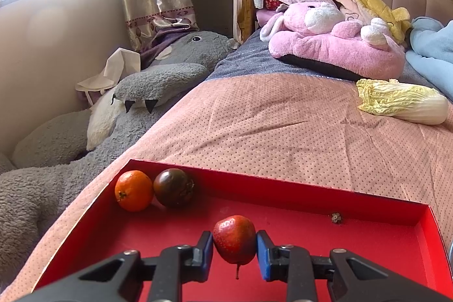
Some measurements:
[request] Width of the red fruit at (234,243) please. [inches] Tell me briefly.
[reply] Around 1.2 inches, I'd say.
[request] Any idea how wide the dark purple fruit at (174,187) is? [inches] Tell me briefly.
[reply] Around 1.5 inches across.
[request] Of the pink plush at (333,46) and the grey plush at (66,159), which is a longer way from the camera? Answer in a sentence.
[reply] That would be the grey plush.
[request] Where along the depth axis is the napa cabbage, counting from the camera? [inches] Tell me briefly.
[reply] 14.1 inches or so.
